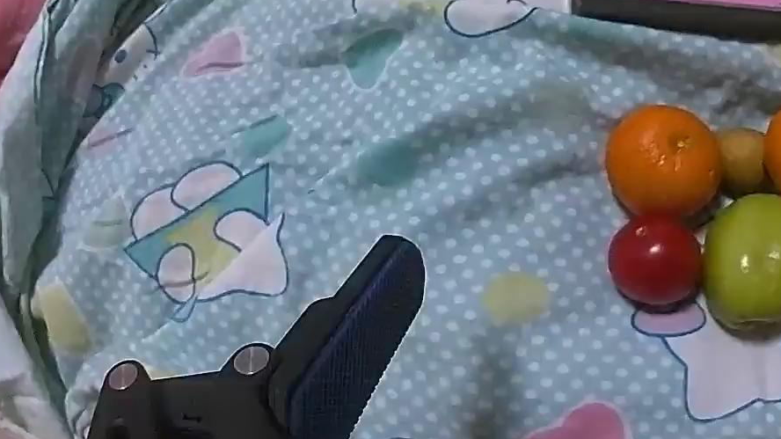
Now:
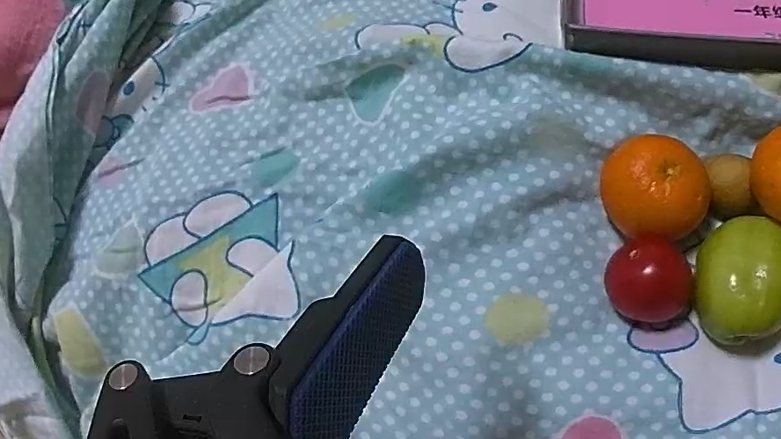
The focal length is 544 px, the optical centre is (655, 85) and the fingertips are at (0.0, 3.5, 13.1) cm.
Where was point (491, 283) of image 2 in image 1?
[489, 260]
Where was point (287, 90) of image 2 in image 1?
[280, 56]
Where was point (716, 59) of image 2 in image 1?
[730, 28]
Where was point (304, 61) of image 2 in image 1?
[300, 25]
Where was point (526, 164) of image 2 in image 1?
[528, 134]
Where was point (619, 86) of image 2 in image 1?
[628, 54]
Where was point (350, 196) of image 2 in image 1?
[343, 166]
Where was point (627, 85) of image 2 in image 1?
[636, 54]
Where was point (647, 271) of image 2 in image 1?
[654, 250]
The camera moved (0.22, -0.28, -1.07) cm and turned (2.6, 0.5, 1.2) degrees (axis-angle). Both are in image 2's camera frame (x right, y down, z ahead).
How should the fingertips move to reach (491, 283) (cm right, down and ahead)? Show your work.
Same point in image 1: (489, 260)
Lens distortion: too large to triangulate
Depth by eye: about 17.5 cm
Right of the camera: about -5.7 cm
Down from the camera: about 6.9 cm
Offset = (right, down, depth) - fingertips = (-5.7, 6.9, 17.5) - (0.0, 3.5, 13.1) = (-5.7, 3.4, 4.4) cm
Would closing now pinch that exact spot? no
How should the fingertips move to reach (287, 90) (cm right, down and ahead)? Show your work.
Same point in image 1: (280, 56)
Lens distortion: too large to triangulate
Depth by eye: about 20.0 cm
Right of the camera: about -16.3 cm
Down from the camera: about 0.2 cm
Offset = (right, down, depth) - fingertips = (-16.3, 0.2, 20.0) - (0.0, 3.5, 13.1) = (-16.3, -3.3, 6.9) cm
Would closing now pinch that exact spot? no
